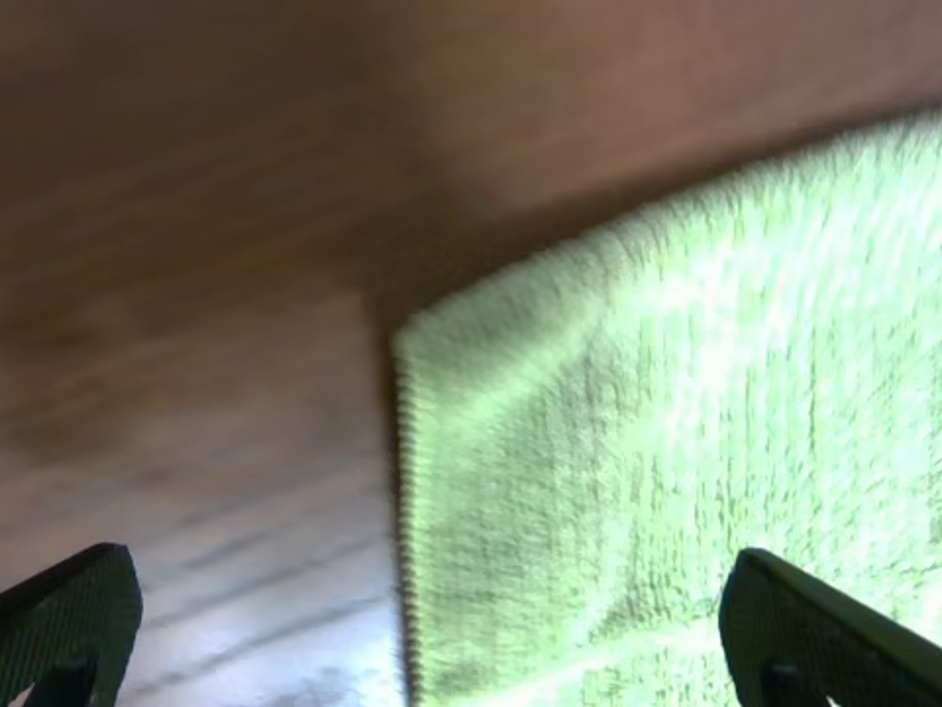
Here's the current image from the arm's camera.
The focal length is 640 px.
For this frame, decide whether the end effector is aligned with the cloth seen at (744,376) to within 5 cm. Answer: no
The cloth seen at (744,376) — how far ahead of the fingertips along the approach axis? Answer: around 8.6 cm
